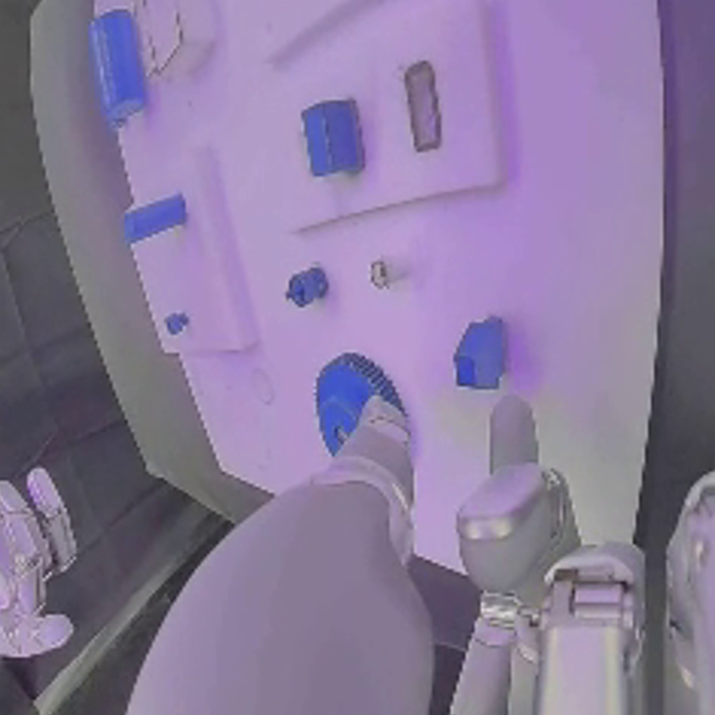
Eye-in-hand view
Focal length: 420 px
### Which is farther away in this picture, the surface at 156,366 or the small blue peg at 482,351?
surface at 156,366

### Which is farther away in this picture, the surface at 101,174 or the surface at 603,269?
surface at 101,174

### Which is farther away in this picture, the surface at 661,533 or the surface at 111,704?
surface at 111,704

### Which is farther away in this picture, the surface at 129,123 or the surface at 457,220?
surface at 129,123

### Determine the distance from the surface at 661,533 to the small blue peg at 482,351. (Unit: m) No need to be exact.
0.09

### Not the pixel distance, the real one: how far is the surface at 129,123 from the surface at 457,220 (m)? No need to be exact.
0.31

